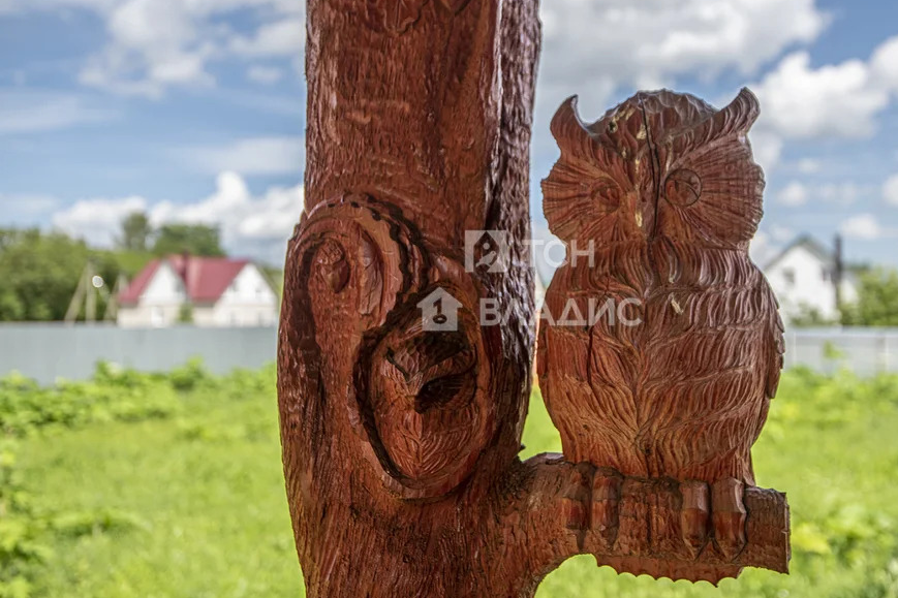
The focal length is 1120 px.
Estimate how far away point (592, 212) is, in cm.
89.3
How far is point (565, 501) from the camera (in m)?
0.87
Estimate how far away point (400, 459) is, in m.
0.87
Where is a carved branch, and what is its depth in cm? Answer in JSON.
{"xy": [638, 523], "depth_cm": 85.4}
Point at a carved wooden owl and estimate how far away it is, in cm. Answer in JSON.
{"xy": [661, 295], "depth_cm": 86.7}
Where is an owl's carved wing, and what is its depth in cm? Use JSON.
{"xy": [770, 351], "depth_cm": 89.7}
